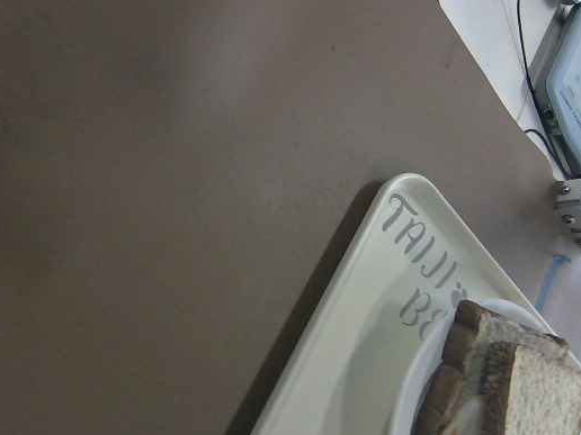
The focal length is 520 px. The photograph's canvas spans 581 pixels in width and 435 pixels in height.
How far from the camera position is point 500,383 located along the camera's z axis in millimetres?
301

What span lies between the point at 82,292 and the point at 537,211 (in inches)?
14.54

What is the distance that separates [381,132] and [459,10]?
27.3 centimetres

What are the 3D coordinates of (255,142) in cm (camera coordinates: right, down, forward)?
(-2.0, -4.4, 30.2)

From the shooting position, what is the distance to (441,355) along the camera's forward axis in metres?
0.329

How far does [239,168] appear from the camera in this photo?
0.965 feet

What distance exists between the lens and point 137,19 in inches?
10.67

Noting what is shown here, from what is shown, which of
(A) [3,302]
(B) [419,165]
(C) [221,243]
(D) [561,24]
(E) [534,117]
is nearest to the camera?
(A) [3,302]

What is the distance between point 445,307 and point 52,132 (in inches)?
10.63

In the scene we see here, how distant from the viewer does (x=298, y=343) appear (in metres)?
0.297

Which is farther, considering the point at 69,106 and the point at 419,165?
the point at 419,165

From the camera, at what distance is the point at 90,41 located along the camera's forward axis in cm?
25.6

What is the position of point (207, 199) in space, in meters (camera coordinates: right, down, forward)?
(-0.044, -0.010, 0.282)

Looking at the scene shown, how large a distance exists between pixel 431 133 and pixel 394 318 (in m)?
0.140

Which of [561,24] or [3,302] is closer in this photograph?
[3,302]

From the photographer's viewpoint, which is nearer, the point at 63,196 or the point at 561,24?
the point at 63,196

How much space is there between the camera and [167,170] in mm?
273

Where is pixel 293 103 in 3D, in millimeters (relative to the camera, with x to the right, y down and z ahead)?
(2, -69, 317)

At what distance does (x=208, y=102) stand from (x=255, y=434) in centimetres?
18.0

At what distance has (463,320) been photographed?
0.330 m

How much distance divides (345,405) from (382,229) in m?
0.112

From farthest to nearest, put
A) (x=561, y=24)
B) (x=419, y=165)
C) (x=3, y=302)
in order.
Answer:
(x=561, y=24)
(x=419, y=165)
(x=3, y=302)

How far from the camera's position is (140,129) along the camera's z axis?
26.7cm
